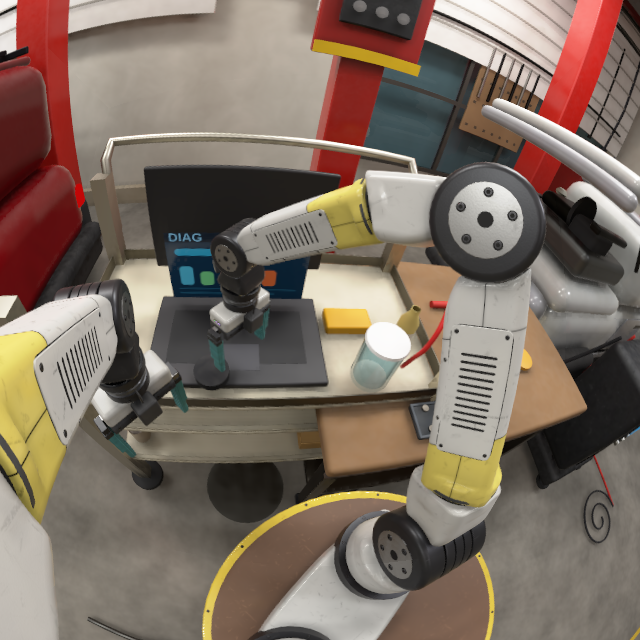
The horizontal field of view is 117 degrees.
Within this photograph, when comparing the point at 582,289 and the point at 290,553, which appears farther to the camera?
the point at 582,289

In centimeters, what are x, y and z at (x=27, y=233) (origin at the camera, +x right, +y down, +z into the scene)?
(-140.7, -41.6, 99.8)

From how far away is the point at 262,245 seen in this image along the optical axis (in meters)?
0.39

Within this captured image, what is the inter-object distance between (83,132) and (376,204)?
337.9 cm

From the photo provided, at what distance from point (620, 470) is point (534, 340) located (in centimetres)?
210.3

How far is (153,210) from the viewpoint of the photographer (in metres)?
0.62

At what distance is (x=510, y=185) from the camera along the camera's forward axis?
199 mm

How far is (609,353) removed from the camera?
1.10m

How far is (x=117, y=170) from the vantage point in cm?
244.3

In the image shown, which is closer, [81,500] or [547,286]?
[81,500]

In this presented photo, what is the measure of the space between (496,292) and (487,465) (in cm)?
16.4

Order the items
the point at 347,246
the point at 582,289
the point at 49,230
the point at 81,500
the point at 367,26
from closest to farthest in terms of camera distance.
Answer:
1. the point at 347,246
2. the point at 81,500
3. the point at 367,26
4. the point at 49,230
5. the point at 582,289

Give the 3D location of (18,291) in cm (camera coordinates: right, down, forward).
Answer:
(-140.1, -13.2, 97.2)

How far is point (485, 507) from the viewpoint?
10.57 inches

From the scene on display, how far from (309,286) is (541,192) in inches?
103.25

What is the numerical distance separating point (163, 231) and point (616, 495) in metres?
3.27

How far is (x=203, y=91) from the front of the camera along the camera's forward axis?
2099 millimetres

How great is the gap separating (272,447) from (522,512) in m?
1.55

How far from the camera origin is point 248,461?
3.404ft

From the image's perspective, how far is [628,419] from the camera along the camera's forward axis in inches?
36.89

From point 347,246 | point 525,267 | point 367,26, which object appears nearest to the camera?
point 525,267

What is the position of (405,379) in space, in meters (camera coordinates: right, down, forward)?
(0.239, 0.166, 0.842)

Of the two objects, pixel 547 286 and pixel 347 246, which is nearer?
pixel 347 246
